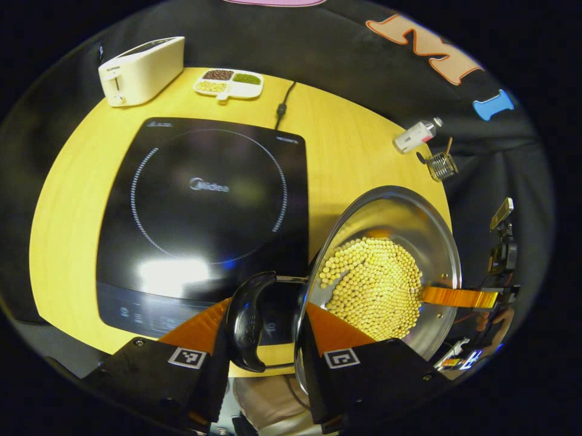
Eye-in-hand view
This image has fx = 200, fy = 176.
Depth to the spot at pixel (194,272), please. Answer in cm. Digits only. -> 18.6
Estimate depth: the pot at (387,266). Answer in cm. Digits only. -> 22.5
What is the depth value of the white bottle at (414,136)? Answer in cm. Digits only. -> 41.3
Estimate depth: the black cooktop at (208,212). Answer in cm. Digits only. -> 21.3
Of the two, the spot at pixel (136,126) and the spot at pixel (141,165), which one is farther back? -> spot at pixel (136,126)
